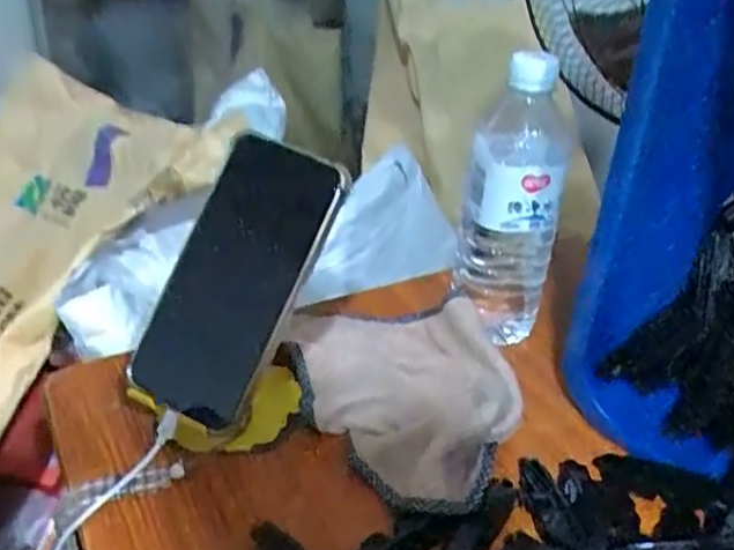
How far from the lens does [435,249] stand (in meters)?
0.899

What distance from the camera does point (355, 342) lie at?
1.731 ft

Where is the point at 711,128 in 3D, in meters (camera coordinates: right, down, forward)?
(0.202, -0.086, 0.423)

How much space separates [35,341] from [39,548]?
0.641ft

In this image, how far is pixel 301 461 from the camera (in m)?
0.439

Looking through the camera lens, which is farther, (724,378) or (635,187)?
(724,378)

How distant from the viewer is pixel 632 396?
0.483 meters

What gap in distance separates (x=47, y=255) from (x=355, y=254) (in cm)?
49.9

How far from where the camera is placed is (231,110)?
3.883 ft

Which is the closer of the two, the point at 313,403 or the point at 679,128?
the point at 679,128

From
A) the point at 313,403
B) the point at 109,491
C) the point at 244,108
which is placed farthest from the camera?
the point at 244,108

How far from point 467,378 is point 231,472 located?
0.157 metres

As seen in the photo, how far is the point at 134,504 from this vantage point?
0.414 metres

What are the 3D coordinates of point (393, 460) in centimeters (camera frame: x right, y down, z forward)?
(1.5, 10.8, 42.3)

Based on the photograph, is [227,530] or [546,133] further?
[546,133]

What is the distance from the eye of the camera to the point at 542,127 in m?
0.492

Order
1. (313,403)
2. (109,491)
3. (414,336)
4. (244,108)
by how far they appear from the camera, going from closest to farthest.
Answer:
(109,491) → (313,403) → (414,336) → (244,108)

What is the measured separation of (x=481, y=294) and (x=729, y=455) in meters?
0.192

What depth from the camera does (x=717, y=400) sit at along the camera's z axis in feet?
1.529

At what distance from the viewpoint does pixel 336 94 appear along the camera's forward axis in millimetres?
1620

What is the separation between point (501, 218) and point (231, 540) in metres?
0.265

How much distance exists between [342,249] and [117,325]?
0.265 m

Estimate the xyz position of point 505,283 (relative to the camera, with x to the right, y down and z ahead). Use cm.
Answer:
(10.3, 0.6, 53.7)
